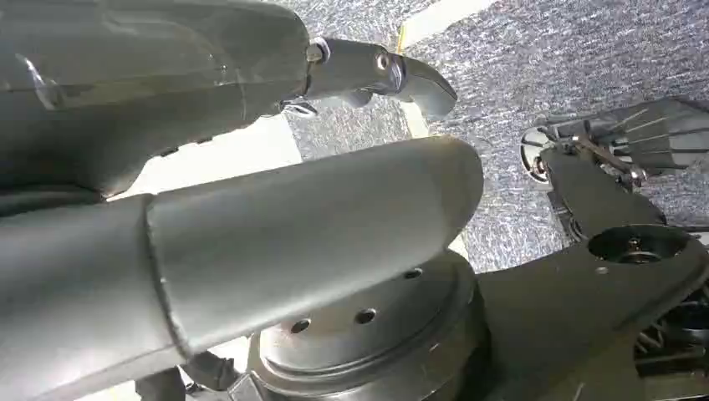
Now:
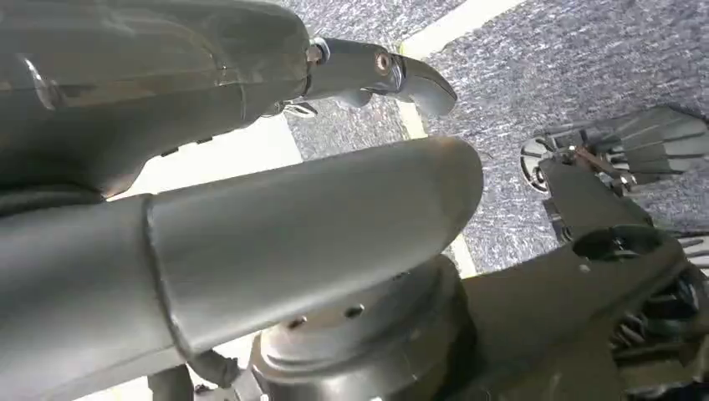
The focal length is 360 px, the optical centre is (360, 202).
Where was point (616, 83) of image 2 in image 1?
[625, 73]
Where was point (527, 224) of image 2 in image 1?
[523, 213]
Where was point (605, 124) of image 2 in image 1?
[610, 115]
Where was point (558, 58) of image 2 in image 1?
[566, 44]
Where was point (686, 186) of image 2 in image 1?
[688, 181]
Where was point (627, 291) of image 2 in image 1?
[653, 297]
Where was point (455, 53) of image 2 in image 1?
[458, 35]
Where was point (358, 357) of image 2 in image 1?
[370, 369]
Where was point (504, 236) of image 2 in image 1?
[499, 224]
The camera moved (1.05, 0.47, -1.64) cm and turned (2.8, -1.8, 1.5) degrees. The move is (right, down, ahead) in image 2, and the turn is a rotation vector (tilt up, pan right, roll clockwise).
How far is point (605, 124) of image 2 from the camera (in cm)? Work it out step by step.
Same point in image 1: (610, 115)
Lens distortion: small
With the camera's turn undone = (610, 115) rotated by (-2.8, 1.8, -1.5) degrees = (622, 125)
Disparity in x = 622 - 605 = 17 px
Pixels from centre = 622 - 360 = 262 px
Depth = (focal length · move right - pixels from centre · move ahead) / disparity = (360 · 1.05 - 262 · (-1.64)) / 17 = (378 - (-429.68)) / 17 = 807.68 / 17 = 47.5 cm
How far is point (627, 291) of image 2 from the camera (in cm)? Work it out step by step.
Same point in image 1: (653, 297)
Lens distortion: small
With the camera's turn undone = (653, 297) rotated by (-2.8, 1.8, -1.5) degrees = (679, 311)
Disparity in x = 679 - 627 = 52 px
Pixels from centre = 679 - 360 = 319 px
Depth = (focal length · move right - pixels from centre · move ahead) / disparity = (360 · 1.05 - 319 · (-1.64)) / 52 = (378 - (-523.16)) / 52 = 901.16 / 52 = 17.3 cm
